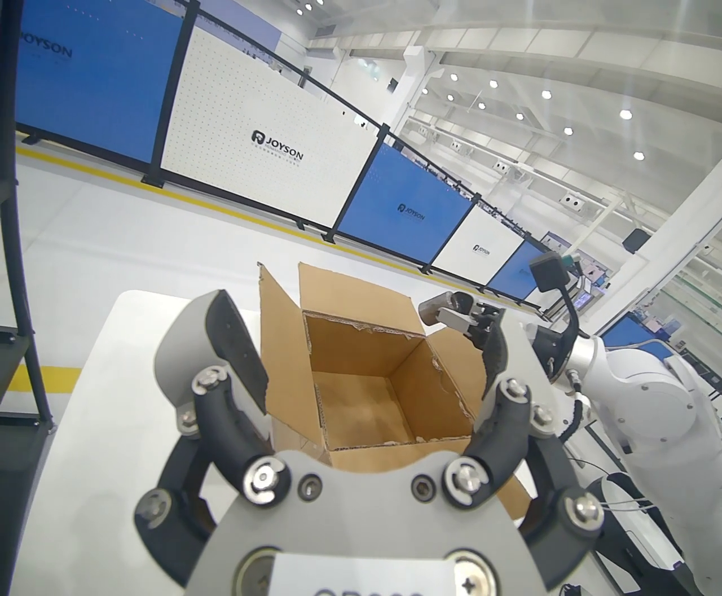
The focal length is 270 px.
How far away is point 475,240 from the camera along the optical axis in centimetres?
358.5

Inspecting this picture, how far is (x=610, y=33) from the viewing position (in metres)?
3.506

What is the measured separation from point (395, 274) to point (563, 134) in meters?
5.604

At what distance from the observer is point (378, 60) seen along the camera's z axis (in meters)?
5.845

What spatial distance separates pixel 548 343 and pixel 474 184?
7.326 m

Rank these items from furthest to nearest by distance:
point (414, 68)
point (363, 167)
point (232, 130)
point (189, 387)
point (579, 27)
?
1. point (414, 68)
2. point (579, 27)
3. point (363, 167)
4. point (232, 130)
5. point (189, 387)

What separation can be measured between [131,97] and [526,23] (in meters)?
5.768

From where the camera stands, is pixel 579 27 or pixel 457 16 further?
pixel 457 16

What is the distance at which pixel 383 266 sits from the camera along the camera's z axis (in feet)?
9.889

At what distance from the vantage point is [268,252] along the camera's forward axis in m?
2.028

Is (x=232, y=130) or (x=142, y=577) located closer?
(x=142, y=577)

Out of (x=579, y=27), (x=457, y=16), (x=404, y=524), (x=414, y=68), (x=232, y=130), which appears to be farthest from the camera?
(x=414, y=68)

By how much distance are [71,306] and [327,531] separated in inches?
58.85

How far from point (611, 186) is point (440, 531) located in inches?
303.32

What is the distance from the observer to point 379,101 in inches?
241.47

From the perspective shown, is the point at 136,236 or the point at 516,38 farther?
the point at 516,38

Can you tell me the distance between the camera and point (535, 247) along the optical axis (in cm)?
415.3

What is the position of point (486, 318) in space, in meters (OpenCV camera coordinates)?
(0.157, 0.026, 0.353)

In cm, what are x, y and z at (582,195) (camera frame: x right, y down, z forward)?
(463.6, -222.3, 558.1)

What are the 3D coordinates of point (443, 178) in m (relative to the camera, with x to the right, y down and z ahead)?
(0.802, -1.267, 2.824)

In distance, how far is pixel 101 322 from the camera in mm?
1013

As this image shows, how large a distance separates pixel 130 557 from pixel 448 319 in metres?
0.456

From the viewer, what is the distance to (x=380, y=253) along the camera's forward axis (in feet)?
10.762
